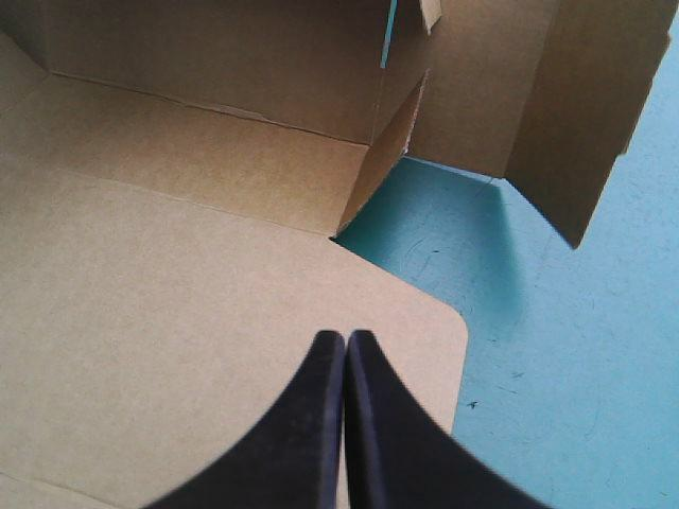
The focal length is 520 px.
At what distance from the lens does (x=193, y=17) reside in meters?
0.356

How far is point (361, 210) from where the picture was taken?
36.8 cm

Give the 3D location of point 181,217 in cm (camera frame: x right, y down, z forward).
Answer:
(-10.3, -0.8, 34.8)

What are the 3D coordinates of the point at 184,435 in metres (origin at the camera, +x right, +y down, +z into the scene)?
(-0.080, 0.106, 0.273)

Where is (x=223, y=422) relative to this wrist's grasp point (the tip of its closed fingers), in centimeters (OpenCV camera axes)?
(-6.1, 6.9, 15.3)

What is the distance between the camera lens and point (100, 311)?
30.7 cm

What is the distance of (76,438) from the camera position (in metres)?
0.264

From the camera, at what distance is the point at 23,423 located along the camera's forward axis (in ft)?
0.873

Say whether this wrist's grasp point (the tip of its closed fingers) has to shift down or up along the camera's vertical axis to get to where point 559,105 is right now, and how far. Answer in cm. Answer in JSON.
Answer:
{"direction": "up", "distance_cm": 10.2}

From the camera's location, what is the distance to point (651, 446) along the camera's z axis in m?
0.287

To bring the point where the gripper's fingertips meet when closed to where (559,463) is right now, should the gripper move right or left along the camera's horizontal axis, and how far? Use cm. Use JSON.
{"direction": "right", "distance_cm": 11.6}

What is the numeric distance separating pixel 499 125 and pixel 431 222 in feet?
0.257

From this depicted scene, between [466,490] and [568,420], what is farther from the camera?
[568,420]

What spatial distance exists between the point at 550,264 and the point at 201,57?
281mm

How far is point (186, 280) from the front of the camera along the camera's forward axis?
32.5 cm

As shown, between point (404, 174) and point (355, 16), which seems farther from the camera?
point (404, 174)

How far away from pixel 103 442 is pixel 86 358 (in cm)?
4.9

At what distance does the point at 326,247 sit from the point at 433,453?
27.4 centimetres

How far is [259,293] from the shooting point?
324mm

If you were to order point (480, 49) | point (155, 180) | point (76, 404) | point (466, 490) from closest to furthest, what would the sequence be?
point (466, 490) < point (76, 404) < point (480, 49) < point (155, 180)

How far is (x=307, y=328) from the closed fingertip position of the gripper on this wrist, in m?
0.193

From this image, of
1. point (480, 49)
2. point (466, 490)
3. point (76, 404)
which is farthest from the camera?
point (480, 49)

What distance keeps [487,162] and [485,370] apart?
0.149 m

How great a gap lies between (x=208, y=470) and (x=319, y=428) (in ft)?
0.058

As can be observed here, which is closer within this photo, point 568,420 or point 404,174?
point 568,420

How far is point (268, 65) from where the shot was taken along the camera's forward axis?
366mm

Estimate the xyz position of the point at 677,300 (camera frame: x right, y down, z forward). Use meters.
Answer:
(0.217, 0.045, 0.338)
